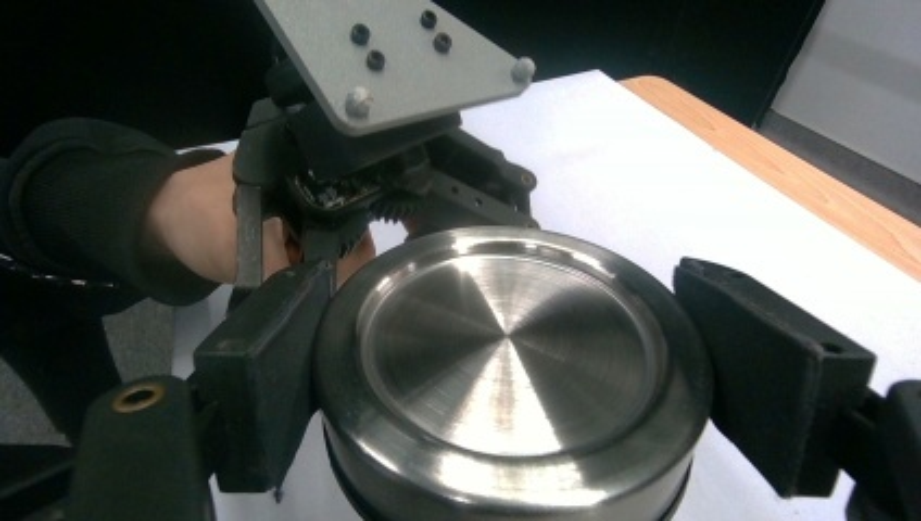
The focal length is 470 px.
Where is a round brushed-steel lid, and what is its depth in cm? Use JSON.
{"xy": [513, 370], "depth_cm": 7.9}
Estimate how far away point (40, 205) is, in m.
0.215
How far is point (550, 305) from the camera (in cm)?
9.0
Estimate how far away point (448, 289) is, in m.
0.092
